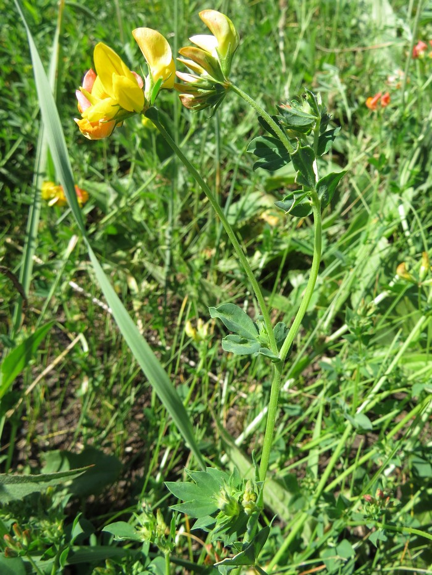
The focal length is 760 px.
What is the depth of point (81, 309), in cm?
32.6
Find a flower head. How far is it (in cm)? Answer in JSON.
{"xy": [208, 63], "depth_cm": 15.6}
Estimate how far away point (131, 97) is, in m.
0.151
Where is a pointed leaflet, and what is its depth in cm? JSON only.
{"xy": [235, 320], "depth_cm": 16.6}
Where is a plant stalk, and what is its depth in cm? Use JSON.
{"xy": [227, 228], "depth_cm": 15.6}
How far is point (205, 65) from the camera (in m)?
0.155
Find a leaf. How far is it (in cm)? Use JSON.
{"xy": [94, 474], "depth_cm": 25.1}
